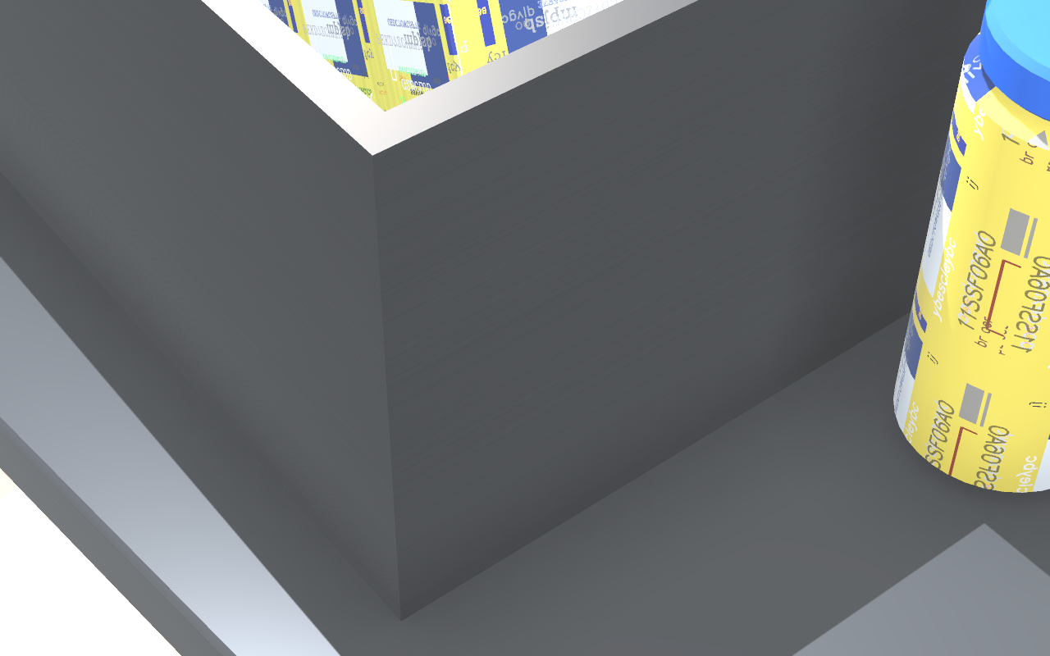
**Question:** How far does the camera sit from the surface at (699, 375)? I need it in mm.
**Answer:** About 571 mm.

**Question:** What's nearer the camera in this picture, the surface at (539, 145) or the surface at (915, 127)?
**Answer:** Closer: the surface at (539, 145)

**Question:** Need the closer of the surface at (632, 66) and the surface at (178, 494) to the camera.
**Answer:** That would be the surface at (632, 66).

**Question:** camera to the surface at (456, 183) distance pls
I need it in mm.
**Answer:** Around 449 mm.

